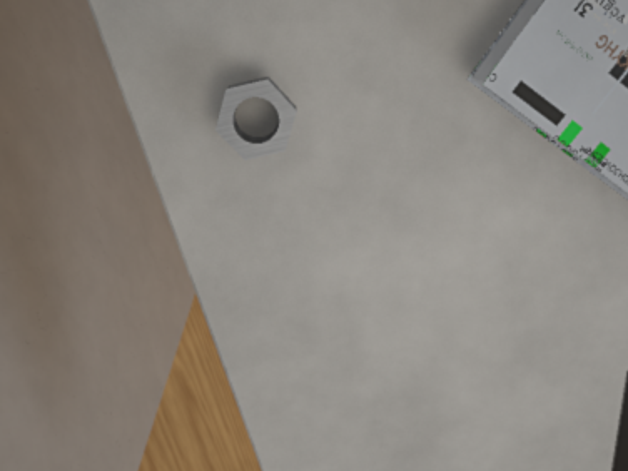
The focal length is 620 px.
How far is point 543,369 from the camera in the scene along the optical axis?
407mm

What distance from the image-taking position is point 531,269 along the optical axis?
0.383 m

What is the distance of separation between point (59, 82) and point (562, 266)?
2.039ft

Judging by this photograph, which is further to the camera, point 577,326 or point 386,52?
point 577,326

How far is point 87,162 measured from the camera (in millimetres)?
765

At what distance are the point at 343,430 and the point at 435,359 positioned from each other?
79mm

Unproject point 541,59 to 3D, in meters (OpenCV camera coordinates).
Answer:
(0.116, -0.090, 0.313)

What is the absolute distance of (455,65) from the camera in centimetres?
34.1

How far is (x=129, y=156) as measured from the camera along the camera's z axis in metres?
0.942

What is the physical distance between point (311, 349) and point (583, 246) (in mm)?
182

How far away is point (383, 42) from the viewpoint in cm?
33.5

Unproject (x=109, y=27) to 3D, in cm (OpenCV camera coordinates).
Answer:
(-10.8, -11.0, 32.6)

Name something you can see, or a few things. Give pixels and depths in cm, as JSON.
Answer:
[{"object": "nut", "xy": [246, 141], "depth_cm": 32.9}]

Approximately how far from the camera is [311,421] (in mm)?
411

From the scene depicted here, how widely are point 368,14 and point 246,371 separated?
22.9 cm

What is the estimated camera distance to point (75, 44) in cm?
84.2
